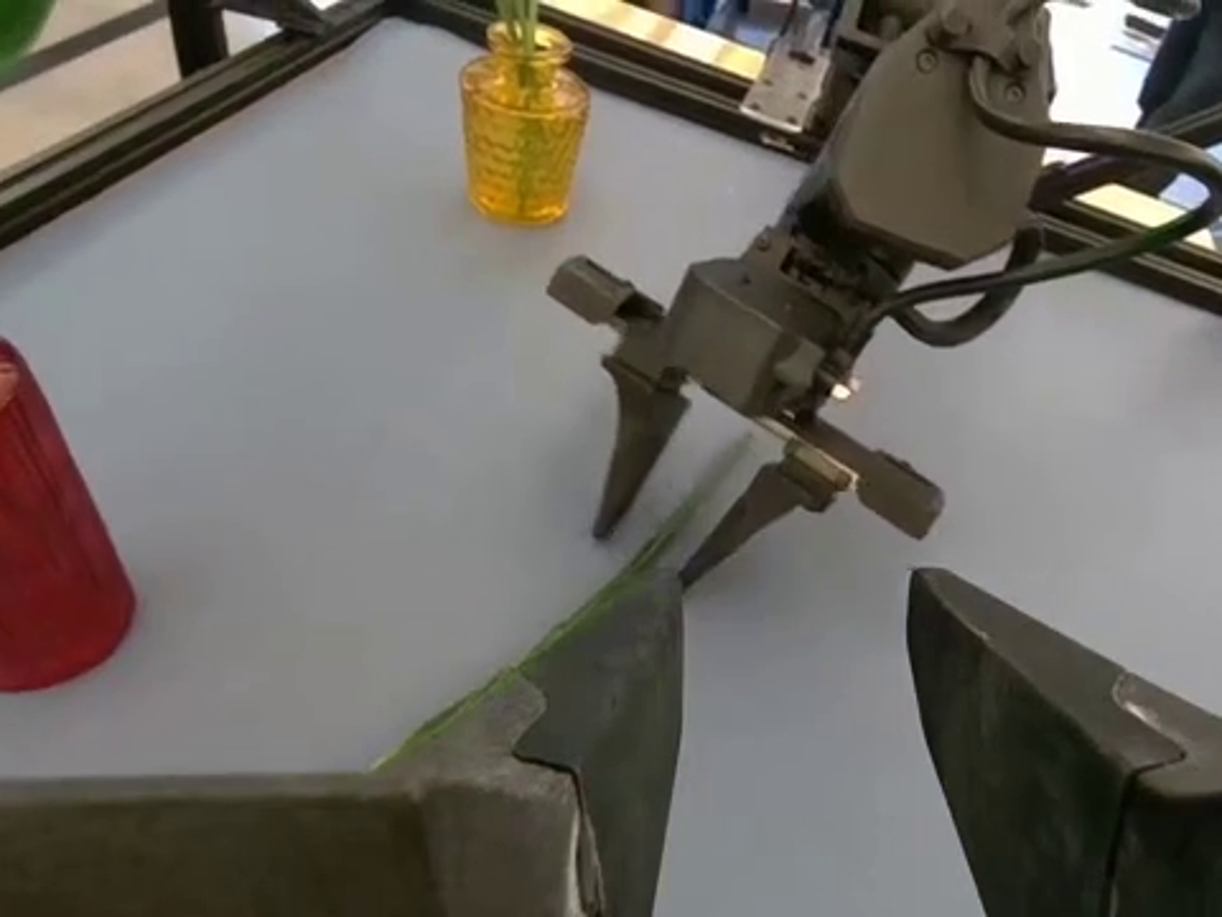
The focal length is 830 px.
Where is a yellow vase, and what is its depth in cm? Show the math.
Pixel: (523, 90)
Endpoints: (464, 123), (584, 123)
Size in the image = 584 - 464 = 120 px
Actual size ≈ 6.7 cm
Depth = focal length * actual size / size in the image = 830 * 6.7 / 120 = 46.3 cm
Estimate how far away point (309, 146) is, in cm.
50.0
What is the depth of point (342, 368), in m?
0.39
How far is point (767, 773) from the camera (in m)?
0.31
